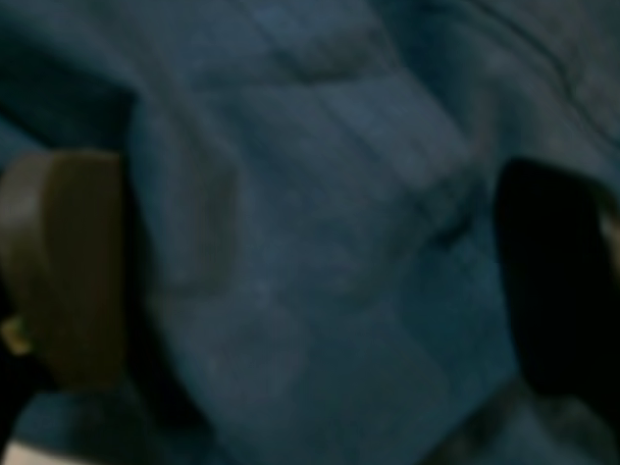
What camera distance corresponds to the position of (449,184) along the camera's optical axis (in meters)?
0.105

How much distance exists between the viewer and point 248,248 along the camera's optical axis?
99mm

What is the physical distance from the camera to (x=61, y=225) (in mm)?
72

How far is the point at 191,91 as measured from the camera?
10.1cm

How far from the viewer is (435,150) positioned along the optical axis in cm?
10.5

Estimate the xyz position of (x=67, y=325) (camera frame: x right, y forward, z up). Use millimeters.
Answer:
(-32, 74, -12)

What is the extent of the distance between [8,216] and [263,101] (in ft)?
0.169

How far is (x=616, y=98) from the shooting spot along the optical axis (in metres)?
0.115

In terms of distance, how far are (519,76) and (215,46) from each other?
5.8 centimetres

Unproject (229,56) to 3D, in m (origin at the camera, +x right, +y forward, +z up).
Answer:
(-0.015, 0.104, 0.032)

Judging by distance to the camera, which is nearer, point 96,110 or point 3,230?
point 3,230

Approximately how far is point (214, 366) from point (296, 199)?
0.107 ft

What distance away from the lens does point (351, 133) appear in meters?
0.105

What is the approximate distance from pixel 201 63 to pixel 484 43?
5.4 cm

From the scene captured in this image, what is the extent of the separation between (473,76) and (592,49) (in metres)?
0.028

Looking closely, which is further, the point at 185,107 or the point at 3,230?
the point at 185,107

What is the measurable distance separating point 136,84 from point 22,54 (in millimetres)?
20

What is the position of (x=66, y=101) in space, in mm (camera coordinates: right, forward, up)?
(-43, 99, 23)

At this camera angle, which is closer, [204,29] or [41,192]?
[41,192]

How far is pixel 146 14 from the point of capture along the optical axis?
0.334 ft

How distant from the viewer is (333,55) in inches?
4.18
